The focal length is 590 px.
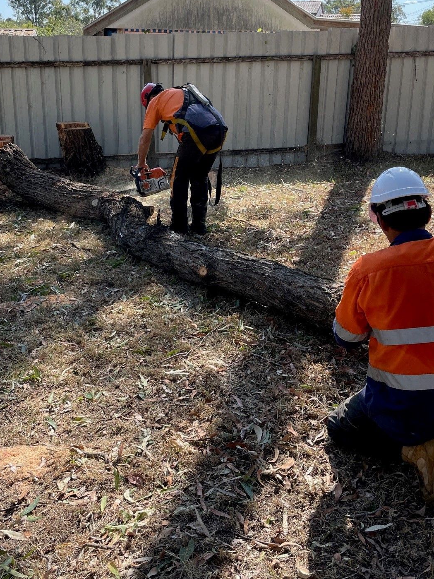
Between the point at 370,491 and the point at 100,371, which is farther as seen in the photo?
the point at 100,371

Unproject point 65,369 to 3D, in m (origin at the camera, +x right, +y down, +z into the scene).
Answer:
(-1.02, 0.53, 3.96)

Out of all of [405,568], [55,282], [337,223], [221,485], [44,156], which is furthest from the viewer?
[44,156]

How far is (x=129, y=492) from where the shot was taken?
2930mm

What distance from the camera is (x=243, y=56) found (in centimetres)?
904

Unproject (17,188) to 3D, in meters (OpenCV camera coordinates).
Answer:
(-2.58, -1.30, 7.42)

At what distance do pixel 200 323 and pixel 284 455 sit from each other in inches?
61.1

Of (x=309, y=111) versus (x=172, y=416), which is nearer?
(x=172, y=416)

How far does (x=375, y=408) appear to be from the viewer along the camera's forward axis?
2749 mm

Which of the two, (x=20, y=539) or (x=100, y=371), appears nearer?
(x=20, y=539)

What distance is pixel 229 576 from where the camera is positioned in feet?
8.21

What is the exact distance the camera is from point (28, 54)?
8457mm

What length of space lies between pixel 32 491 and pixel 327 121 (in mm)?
8321

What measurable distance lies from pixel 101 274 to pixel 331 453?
2.98 metres

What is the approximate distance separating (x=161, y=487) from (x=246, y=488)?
417 millimetres

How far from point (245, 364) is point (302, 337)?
1.80 feet

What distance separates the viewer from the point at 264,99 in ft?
30.8

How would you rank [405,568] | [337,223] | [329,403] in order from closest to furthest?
1. [405,568]
2. [329,403]
3. [337,223]

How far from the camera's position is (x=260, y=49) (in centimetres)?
906

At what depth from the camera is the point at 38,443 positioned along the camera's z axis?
328 cm

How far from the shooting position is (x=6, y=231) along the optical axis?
6.58 metres

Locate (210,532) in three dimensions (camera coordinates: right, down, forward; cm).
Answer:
(-3, 108, 271)

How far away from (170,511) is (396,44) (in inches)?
352
